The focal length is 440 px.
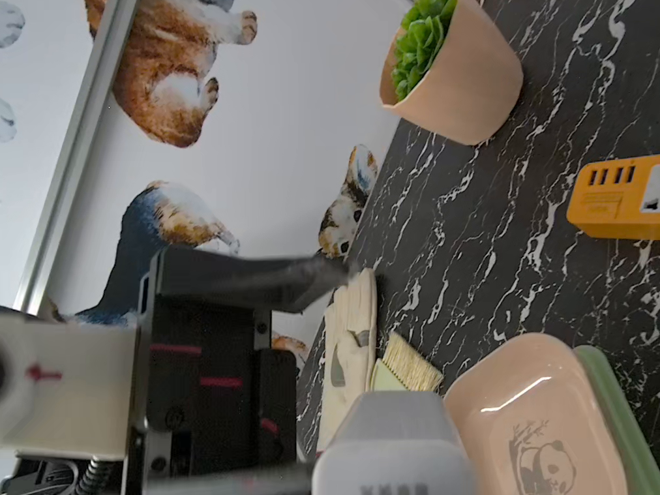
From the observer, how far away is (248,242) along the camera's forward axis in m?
0.810

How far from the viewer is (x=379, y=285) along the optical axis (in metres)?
0.638

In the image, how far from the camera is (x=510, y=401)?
31.3 cm

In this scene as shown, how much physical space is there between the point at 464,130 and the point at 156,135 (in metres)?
0.476

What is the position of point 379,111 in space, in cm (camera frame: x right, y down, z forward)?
(9.8, -22.9, 82.2)

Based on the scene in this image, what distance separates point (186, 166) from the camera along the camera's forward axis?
2.489 ft

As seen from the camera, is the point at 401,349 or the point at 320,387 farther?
the point at 320,387

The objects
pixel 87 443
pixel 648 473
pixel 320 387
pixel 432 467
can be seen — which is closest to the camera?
pixel 432 467

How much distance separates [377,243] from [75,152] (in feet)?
1.440

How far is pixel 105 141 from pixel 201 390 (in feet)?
2.077

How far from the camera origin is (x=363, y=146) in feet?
2.718

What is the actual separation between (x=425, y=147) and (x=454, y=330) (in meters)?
0.287

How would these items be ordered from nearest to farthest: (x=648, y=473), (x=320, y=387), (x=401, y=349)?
1. (x=648, y=473)
2. (x=401, y=349)
3. (x=320, y=387)

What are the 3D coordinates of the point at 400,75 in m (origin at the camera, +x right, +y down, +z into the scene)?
(0.079, -0.170, 0.479)

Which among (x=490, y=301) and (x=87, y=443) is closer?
(x=87, y=443)

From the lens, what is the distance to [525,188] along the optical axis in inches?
17.02

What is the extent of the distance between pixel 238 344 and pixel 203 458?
44mm

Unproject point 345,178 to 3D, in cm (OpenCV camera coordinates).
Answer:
(3.6, -11.7, 83.3)

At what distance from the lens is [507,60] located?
0.462 meters

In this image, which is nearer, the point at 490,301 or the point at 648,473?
the point at 648,473

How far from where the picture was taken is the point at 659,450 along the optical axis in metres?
0.244

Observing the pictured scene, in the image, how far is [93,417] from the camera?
0.560ft
